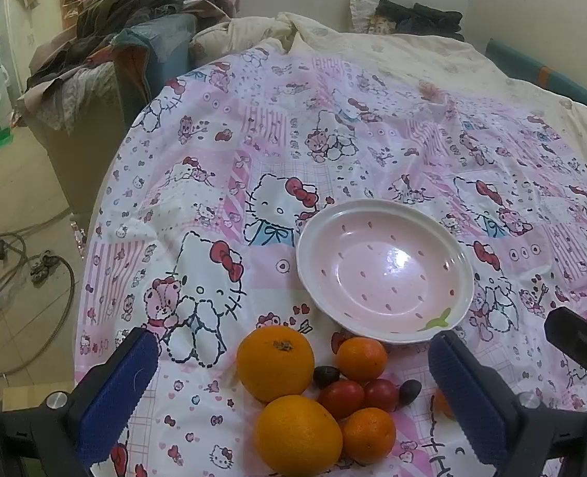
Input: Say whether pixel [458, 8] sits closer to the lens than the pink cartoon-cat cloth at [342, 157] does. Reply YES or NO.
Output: NO
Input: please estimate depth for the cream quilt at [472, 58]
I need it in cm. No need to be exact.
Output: ~105 cm
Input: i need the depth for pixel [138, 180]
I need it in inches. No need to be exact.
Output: ~16 in
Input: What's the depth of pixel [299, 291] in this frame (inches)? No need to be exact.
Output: ~12 in
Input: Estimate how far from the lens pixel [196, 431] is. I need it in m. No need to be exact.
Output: ~0.20 m
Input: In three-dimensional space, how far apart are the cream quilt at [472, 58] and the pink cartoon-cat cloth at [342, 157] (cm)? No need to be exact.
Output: ~110 cm
